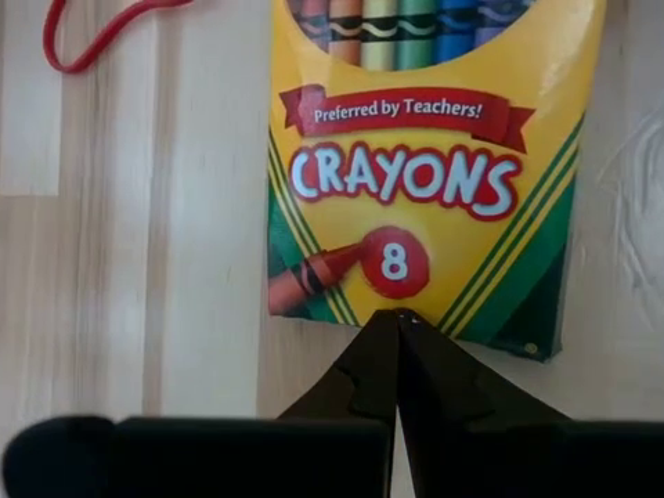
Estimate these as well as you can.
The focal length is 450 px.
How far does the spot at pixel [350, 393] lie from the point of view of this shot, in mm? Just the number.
63
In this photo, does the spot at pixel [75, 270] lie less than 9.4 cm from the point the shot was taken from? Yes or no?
No
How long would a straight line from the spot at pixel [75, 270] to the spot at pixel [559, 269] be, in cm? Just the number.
13.8
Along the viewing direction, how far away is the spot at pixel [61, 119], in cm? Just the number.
14.5
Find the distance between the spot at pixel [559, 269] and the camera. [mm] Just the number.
87
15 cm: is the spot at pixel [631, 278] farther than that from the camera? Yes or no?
No
